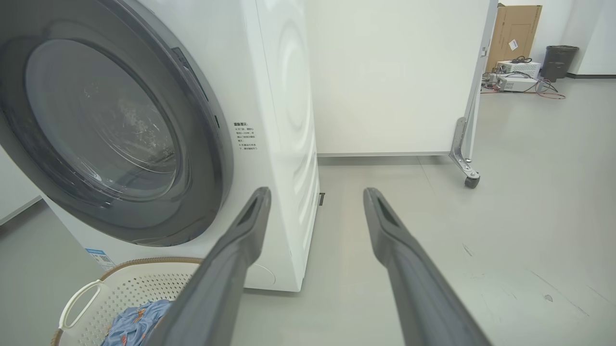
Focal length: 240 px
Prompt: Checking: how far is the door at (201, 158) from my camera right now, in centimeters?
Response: about 35.3 cm

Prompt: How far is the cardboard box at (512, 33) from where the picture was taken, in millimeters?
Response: about 2256 mm

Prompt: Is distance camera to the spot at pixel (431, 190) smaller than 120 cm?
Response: yes

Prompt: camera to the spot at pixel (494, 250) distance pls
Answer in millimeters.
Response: about 651 mm

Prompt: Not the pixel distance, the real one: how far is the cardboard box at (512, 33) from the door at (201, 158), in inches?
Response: about 129.9 in

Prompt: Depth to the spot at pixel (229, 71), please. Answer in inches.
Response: about 12.6 in

